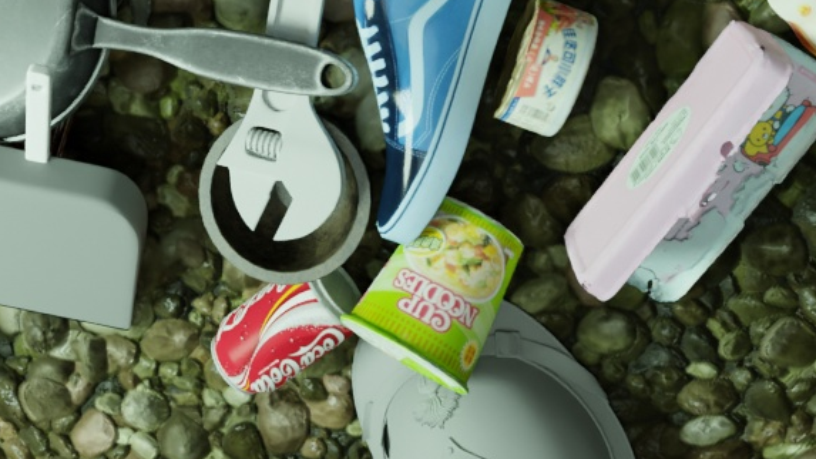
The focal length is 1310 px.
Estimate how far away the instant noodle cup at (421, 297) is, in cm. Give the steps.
Edge pixels: (490, 217), (398, 362)
Physical span ≈ 11.7 cm
Span in the image = sqrt((490 - 398)^2 + (362 - 217)^2) = 172 px
Depth = focal length * physical span / span in the image = 1310 * 11.7 / 172 = 89.1 cm
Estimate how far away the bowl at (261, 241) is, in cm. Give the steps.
Edge pixels: (198, 202), (371, 202)
Physical span ≈ 12.1 cm
Span in the image = 371 - 198 = 173 px
Depth = focal length * physical span / span in the image = 1310 * 12.1 / 173 = 91.6 cm
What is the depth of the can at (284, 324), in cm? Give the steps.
Edge pixels: (220, 375), (352, 280)
Physical span ≈ 11.8 cm
Span in the image = sqrt((352 - 220)^2 + (375 - 280)^2) = 163 px
Depth = focal length * physical span / span in the image = 1310 * 11.8 / 163 = 94.8 cm
